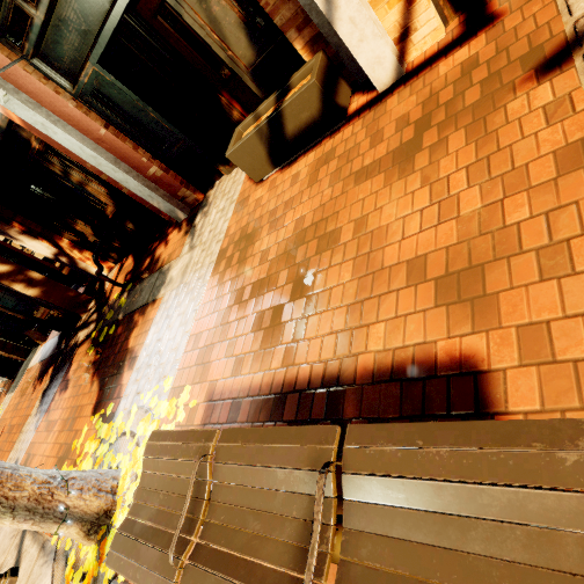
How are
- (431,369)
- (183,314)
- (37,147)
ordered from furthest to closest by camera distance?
(37,147), (183,314), (431,369)

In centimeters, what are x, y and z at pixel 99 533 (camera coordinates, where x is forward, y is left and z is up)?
(342, 177, -223)

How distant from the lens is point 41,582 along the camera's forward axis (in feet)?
12.6

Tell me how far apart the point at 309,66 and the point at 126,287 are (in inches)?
210

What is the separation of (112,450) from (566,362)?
432cm

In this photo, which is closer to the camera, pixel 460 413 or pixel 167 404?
pixel 460 413

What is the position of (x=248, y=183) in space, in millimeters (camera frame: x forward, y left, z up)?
(5195, 574, 1455)

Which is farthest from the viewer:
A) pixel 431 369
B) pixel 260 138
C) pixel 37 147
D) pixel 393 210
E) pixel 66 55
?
pixel 37 147

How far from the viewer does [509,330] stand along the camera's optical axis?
5.31 ft

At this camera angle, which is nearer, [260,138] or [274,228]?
[274,228]

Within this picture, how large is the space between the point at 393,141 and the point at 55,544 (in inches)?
209

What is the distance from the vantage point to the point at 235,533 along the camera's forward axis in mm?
1487

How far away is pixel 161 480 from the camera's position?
209cm

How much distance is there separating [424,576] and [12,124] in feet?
25.5

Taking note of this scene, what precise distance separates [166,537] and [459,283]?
1.97 meters

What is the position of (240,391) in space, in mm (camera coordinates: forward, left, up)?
(2944, 404, -795)

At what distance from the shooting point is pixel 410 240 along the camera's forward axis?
237cm

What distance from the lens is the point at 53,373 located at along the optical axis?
8.37 meters

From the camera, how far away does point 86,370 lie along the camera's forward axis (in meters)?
6.66

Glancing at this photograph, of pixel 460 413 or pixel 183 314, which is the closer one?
pixel 460 413

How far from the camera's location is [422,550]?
0.96 meters

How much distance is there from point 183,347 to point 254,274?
1.17 meters

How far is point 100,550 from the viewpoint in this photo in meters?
3.25
